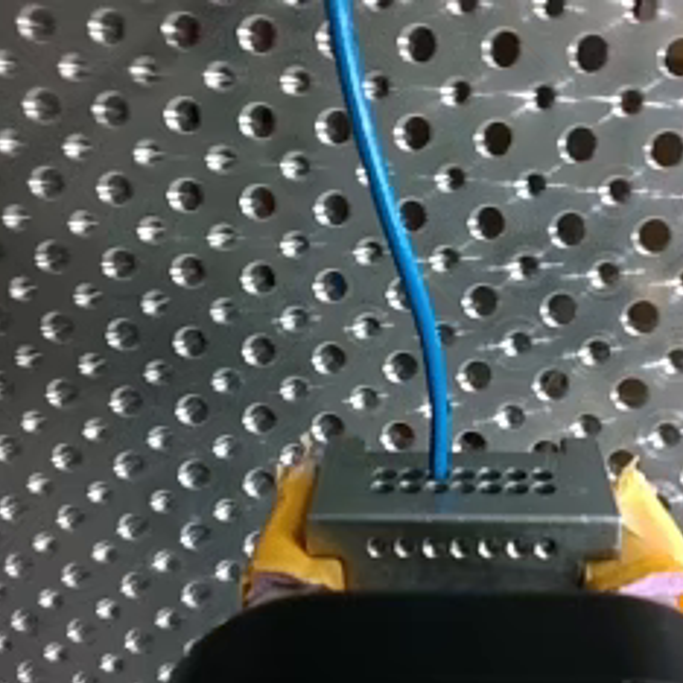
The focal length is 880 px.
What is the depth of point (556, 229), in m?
0.216
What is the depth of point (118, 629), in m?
0.278
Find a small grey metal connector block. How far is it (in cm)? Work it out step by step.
Position in the image: (500, 529)
Endpoints: (310, 513), (617, 513)
Size in pixels = 617 - 310 = 307 px
True size ~ 4.1 cm
Distance from the camera = focal length * true size / size in pixels = 880 * 4.1 / 307 = 11.8 cm
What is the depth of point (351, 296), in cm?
23.0
